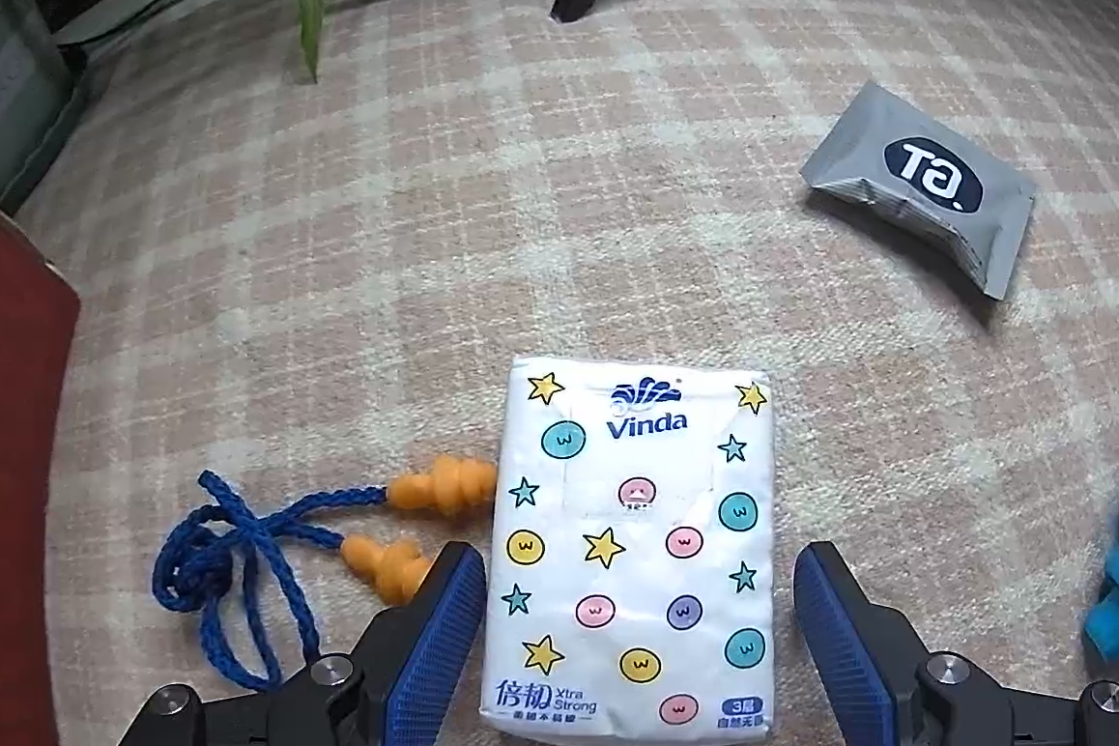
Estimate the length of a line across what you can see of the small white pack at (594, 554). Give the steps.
True size ≈ 5.1 cm
Opposite edges: (493, 548), (771, 565)
Size in the image = sqrt((771 - 493)^2 + (565 - 548)^2) = 279 px
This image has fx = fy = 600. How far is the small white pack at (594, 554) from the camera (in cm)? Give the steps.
Distance from the camera = focal length * true size / size in the image = 600 * 5.1 / 279 = 11.0 cm
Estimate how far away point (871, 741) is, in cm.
7.1
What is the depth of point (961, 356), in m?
0.154
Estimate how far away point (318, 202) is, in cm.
16.4
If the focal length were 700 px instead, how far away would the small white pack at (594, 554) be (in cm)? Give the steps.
Distance from the camera = focal length * true size / size in the image = 700 * 5.1 / 279 = 12.8 cm
